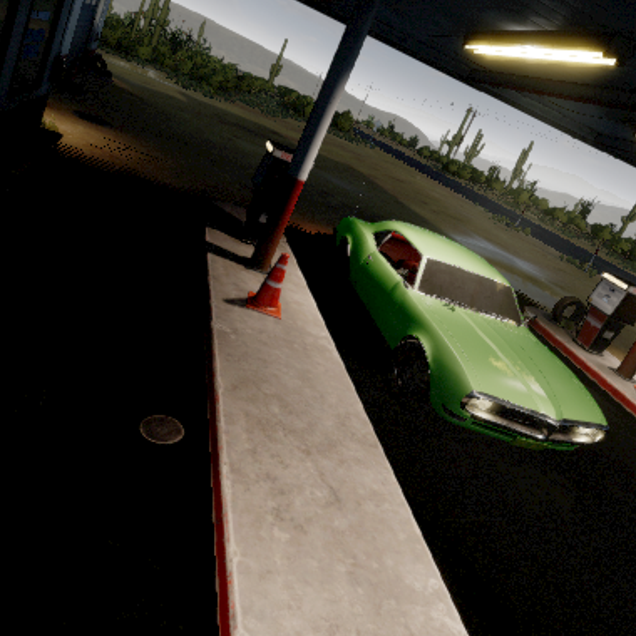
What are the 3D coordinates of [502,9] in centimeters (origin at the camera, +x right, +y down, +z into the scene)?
(205, -341, 546)

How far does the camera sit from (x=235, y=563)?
10.7 ft

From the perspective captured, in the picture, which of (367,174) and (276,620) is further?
(367,174)

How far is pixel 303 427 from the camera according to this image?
4.62 meters

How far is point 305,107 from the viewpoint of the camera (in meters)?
46.2

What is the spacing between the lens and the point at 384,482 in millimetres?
4446

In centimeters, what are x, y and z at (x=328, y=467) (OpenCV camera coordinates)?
(8, 110, 431)

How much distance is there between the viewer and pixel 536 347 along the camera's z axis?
21.7ft

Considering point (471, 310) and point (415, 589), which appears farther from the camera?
point (471, 310)

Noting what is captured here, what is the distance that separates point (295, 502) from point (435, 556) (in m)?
1.24

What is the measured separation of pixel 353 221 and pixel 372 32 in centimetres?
402

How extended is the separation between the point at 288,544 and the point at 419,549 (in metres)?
1.00

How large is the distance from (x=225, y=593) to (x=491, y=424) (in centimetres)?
311

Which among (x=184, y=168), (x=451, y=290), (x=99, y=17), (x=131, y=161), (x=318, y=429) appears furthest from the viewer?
(x=99, y=17)

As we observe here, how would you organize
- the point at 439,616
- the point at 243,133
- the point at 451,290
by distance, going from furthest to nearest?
the point at 243,133, the point at 451,290, the point at 439,616

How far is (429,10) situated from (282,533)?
680 cm

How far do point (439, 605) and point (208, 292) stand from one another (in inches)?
150

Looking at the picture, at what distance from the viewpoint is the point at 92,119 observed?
1217cm

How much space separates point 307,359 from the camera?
5.68 metres

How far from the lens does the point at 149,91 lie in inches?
858

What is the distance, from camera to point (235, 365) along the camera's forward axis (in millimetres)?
4994

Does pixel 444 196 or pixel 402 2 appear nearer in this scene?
pixel 402 2

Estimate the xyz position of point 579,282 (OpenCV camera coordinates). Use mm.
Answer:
(9769, -1461, 20038)
